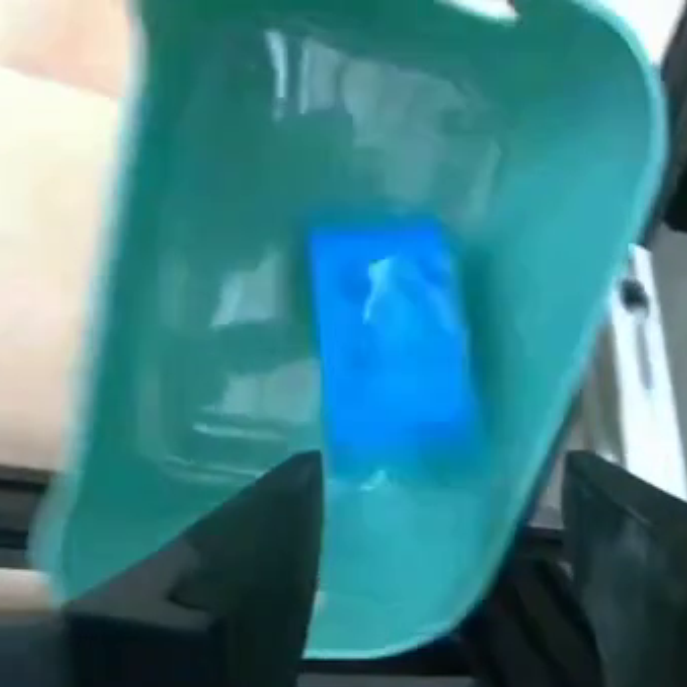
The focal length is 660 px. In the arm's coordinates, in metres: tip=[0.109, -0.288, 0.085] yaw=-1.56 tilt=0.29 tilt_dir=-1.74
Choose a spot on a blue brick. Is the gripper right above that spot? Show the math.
Blue brick: at (390, 337)
Where the gripper would land: (364, 358)
Gap right in the picture ~ 0.006 m
Gap up in the picture ~ 0.005 m
Picture right, in the arm's axes = (cos(yaw), sin(yaw)) = (cos(-1.56), sin(-1.56)) = (0.011, -1.000)
Picture up, in the arm's axes = (-sin(yaw), cos(yaw)) = (1.000, 0.011)
Move = gap right * picture right + gap up * picture up = 0.006 * (0.011, -1.000) + 0.005 * (1.000, 0.011) = (0.005, -0.006) m
Target = tip + move = (0.109, -0.288) + (0.005, -0.006) = (0.114, -0.294) m
Distance to move = sqrt(0.005**2 + (-0.006)**2) = 0.008 m
Lined up (within 0.02 m)? 0.008 < 0.02, so yes
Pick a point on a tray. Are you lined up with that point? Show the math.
Tray: at (568, 242)
Where the gripper would land: (364, 358)
Gap right in the picture ~ 0.048 m
Gap up in the picture ~ 0.027 m
Picture right, in the arm's axes = (cos(yaw), sin(yaw)) = (cos(-1.56), sin(-1.56)) = (0.011, -1.000)
Picture up, in the arm's axes = (-sin(yaw), cos(yaw)) = (1.000, 0.011)
Move = gap right * picture right + gap up * picture up = 0.048 * (0.011, -1.000) + 0.027 * (1.000, 0.011) = (0.028, -0.048) m
Target = tip + move = (0.109, -0.288) + (0.028, -0.048) = (0.137, -0.336) m
Distance to move = sqrt(0.028**2 + (-0.048)**2) = 0.056 m
Lined up (within 0.02 m)? 0.056 >= 0.02, so no
